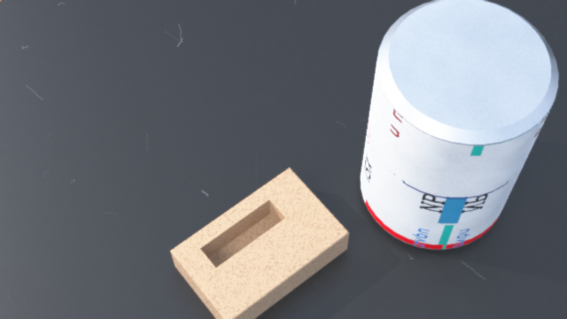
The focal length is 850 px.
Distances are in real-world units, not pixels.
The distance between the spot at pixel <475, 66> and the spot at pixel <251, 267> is 14.0 cm.
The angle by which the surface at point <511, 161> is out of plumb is 0 deg.
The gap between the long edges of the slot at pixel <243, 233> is 1.3 cm.
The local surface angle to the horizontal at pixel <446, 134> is 46 deg.
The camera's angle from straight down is 30 deg.
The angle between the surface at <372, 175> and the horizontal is 90 deg.
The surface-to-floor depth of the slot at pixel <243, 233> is 1.6 cm.
